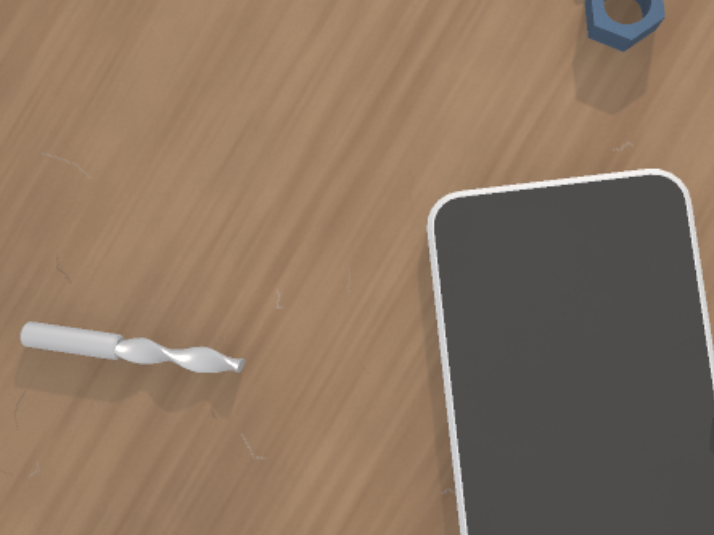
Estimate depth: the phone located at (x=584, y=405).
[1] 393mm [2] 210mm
2
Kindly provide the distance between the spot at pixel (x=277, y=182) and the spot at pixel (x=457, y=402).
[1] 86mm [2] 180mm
1
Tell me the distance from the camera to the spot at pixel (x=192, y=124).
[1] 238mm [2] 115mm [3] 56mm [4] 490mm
1
